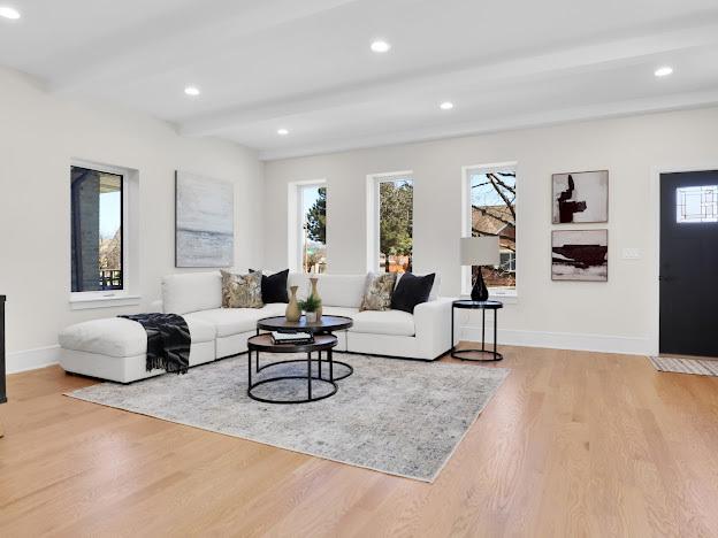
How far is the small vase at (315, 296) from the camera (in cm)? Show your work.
Edges: (313, 276), (319, 320)
Physical size ≈ 36.7 cm
Size in pixels = sqrt((319 - 313)^2 + (320 - 276)^2) = 44 px
Focal length ≈ 480 px
Distance = focal length * physical size / size in pixels = 480 * 36.7 / 44 = 400.4 cm
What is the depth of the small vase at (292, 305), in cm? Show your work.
Edges: (295, 285), (292, 322)
Physical size ≈ 30.0 cm
Size in pixels = sqrt((295 - 292)^2 + (322 - 285)^2) = 37 px
Distance = focal length * physical size / size in pixels = 480 * 30.0 / 37 = 389.2 cm
